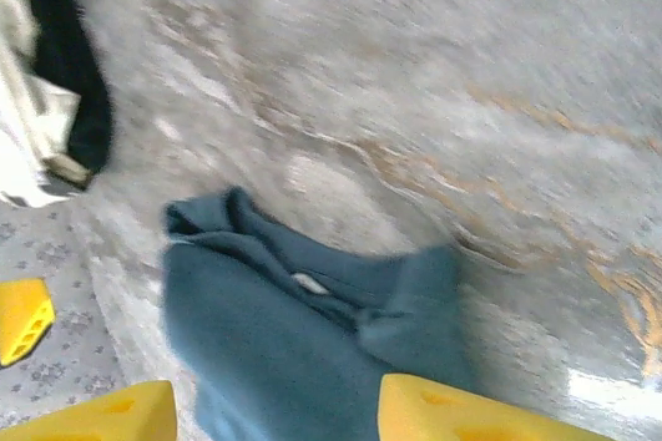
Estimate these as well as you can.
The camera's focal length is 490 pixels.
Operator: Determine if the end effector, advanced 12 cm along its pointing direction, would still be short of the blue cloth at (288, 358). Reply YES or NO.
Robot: NO
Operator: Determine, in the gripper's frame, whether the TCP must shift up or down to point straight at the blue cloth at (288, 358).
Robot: down
